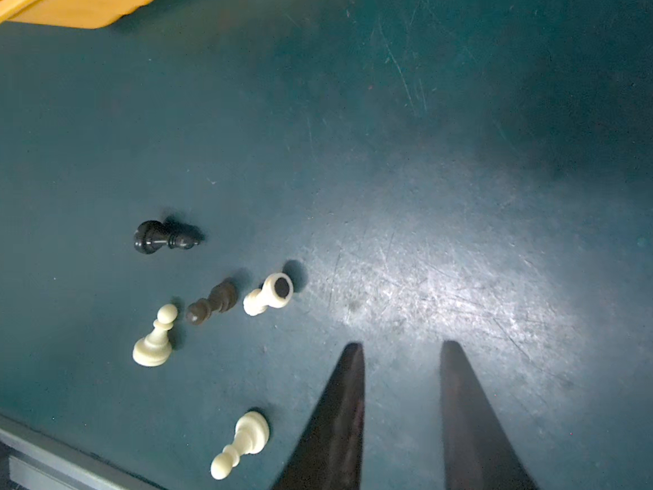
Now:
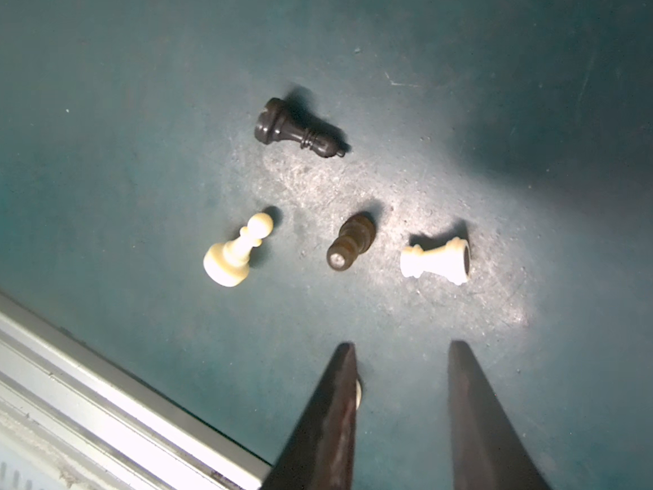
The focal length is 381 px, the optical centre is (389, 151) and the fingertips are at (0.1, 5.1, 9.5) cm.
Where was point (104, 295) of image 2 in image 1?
[104, 412]
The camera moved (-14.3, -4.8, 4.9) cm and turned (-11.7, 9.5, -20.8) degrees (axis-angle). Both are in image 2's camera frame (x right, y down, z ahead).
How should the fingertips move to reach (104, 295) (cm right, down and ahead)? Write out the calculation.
Same point in image 1: (104, 412)
Lens distortion: small
Without the rotation = (104, 412) rotated by (11.7, -9.5, 20.8) degrees = (-46, 212)
Parallax in x = -46 - 104 = -150 px
Pixels from centre = -46 - 389 = -435 px
Depth = (focal length * move right - pixels from centre * move ahead) / parallax = (381 * (-14.3) - (-435) * 4.9) / (-150) = (-5448.3 - (-2131.5)) / (-150) = -3316.8 / (-150) = 22.1 cm
Right of the camera ~ -16.7 cm
Down from the camera ~ 7.8 cm
From the fingertips = (right, down, depth) - fingertips = (-16.7, 7.8, 22.1) - (0.1, 5.1, 9.5) = (-16.8, 2.7, 12.6) cm
Between the fingers? no
